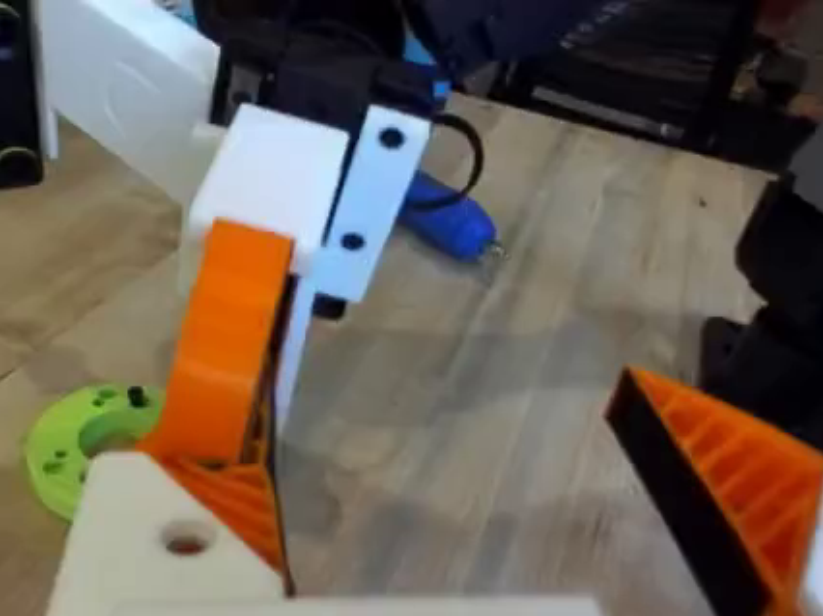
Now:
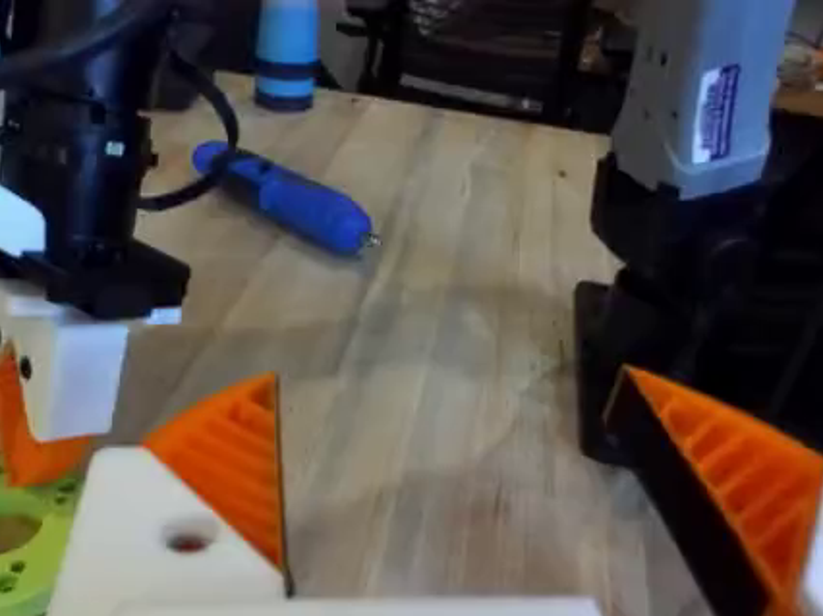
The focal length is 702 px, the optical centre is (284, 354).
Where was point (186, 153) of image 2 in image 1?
hidden
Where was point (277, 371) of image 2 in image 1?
[384, 364]
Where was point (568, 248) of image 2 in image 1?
[702, 280]
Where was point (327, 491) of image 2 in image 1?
[424, 486]
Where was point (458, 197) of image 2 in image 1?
[587, 215]
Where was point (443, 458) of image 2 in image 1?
[545, 472]
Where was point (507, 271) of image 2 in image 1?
[631, 295]
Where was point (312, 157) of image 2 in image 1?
[440, 159]
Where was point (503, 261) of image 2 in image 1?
[628, 285]
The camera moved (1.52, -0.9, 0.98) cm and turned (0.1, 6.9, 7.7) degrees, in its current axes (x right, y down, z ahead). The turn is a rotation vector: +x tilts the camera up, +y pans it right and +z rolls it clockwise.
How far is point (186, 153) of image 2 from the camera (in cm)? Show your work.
Match in image 1: hidden, so can't triangulate
Depth by eye ≈ 72.6 cm
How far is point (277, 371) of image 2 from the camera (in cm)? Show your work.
Match in image 1: (384, 364)
Lens distortion: small
With the camera's turn undone = (384, 364) rotated by (-0.1, -6.9, -7.7) degrees = (300, 357)
Disparity in x = 300 − 277 = 23 px
Pixels from centre = 300 − 284 = 16 px
Depth = (focal length × move right − pixels from centre × move ahead) / disparity = (702 × 1.52 − 16 × 0.98) / 23 = (1067.04 − 15.68) / 23 = 1051.36 / 23 = 45.7 cm
